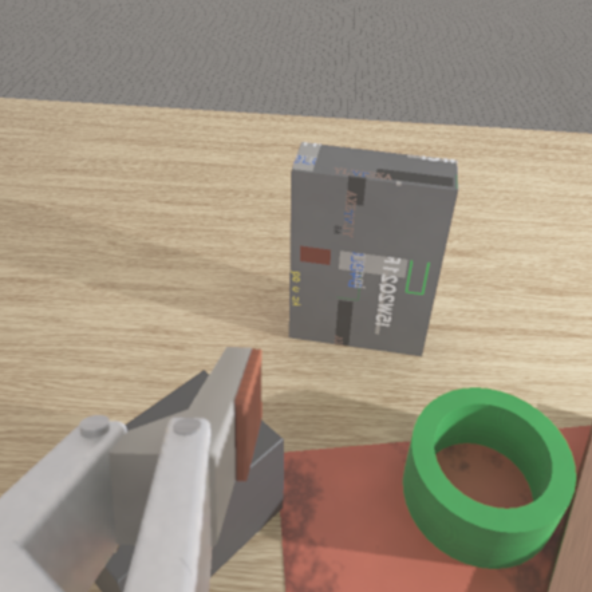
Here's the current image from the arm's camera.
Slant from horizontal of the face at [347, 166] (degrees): 0 deg
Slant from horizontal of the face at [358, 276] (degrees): 90 deg
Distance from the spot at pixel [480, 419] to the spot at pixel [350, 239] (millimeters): 159 mm
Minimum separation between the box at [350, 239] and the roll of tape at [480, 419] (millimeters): 71 mm
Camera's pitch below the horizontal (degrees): 44 deg
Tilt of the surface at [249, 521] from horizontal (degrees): 90 deg
